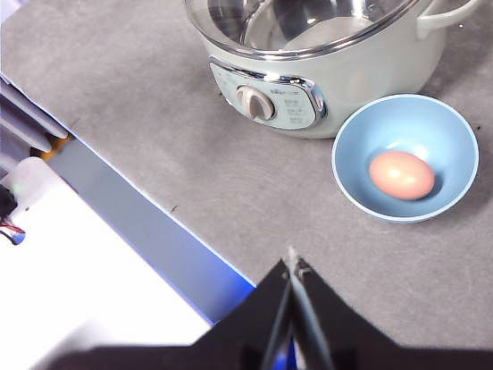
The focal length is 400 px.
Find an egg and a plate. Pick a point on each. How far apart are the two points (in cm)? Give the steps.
Egg: at (402, 175), depth ≈ 35.5 cm
Plate: at (357, 173), depth ≈ 38.5 cm
Difference across the image ≈ 3.4 cm
Depth difference = 38.5 - 35.5 = 3.0 cm
Total distance = √(difference across the image² + depth difference²) = √(3.4² + 3.0²) = 4.5 cm
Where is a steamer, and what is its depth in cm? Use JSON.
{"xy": [357, 75], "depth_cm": 33.8}
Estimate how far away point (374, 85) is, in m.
0.354
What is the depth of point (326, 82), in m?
0.337
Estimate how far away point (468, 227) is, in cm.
36.2
